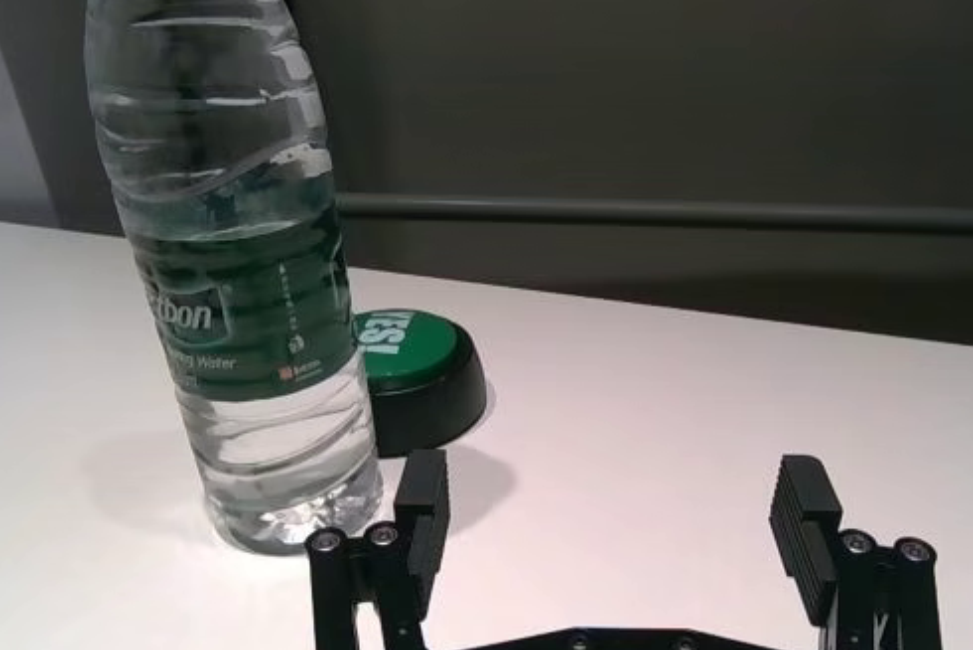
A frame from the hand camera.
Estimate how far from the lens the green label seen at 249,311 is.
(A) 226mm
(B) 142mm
A
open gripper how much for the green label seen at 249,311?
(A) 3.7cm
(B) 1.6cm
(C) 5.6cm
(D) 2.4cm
C
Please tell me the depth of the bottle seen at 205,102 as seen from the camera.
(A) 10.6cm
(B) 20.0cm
B
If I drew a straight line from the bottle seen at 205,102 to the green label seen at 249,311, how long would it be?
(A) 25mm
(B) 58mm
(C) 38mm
B
